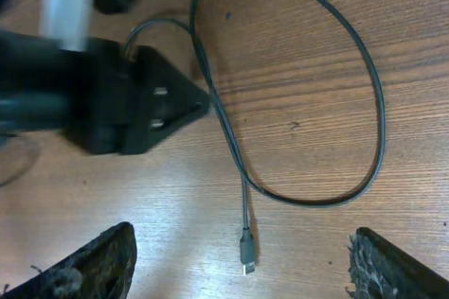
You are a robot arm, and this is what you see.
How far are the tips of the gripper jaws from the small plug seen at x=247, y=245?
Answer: approx. 22.6cm
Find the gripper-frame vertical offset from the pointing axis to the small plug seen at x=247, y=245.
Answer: down 16.2cm
